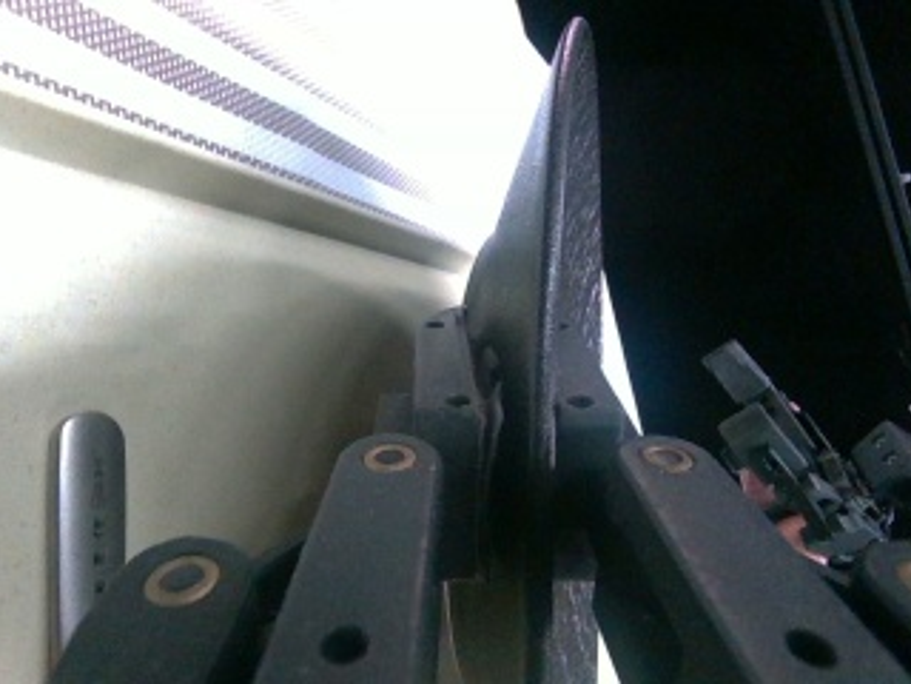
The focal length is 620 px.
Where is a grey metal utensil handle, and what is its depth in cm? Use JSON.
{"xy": [89, 514], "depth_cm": 10.9}
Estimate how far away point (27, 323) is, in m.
0.108
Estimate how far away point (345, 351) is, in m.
0.190
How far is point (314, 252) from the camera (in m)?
0.186
